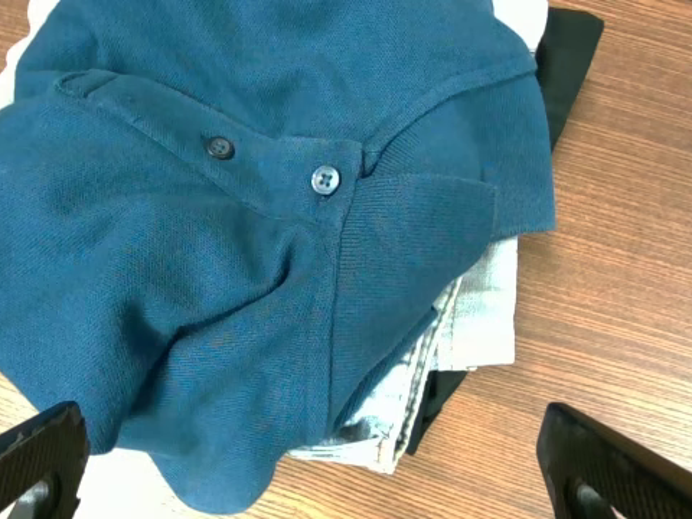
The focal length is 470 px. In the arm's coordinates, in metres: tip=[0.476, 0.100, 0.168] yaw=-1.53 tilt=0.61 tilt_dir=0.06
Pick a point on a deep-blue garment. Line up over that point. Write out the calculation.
Deep-blue garment: at (192, 296)
Spot straight below the gripper: (316, 388)
Offset right in the image ≈ -0.045 m
Offset up in the image ≈ 0.032 m
Image right, in the arm's axes = (cos(yaw), sin(yaw)) = (cos(-1.53), sin(-1.53)) = (0.041, -0.999)
Image up, in the arm's axes = (-sin(yaw), cos(yaw)) = (0.999, 0.041)
Move = offset right · image right + offset up · image up = -0.045 · (0.041, -0.999) + 0.032 · (0.999, 0.041) = (0.030, 0.046) m
New position = tip + move = (0.476, 0.100) + (0.030, 0.046) = (0.506, 0.146) m
Length of the move = √(0.030² + 0.046²) = 0.055 m
Lined up already (within 0.02 m)? 0.055 ≥ 0.02, so no
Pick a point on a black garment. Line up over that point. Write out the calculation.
Black garment: at (567, 48)
Spot straight below the gripper: (316, 388)
Offset right in the image ≈ 0.129 m
Offset up in the image ≈ 0.167 m
Image right, in the arm's axes = (cos(yaw), sin(yaw)) = (cos(-1.53), sin(-1.53)) = (0.041, -0.999)
Image up, in the arm's axes = (-sin(yaw), cos(yaw)) = (0.999, 0.041)
Move = offset right · image right + offset up · image up = 0.129 · (0.041, -0.999) + 0.167 · (0.999, 0.041) = (0.172, -0.122) m
New position = tip + move = (0.476, 0.100) + (0.172, -0.122) = (0.648, -0.022) m
Length of the move = √(0.172² + (-0.122)²) = 0.211 m
Lined up already (within 0.02 m)? 0.211 ≥ 0.02, so no
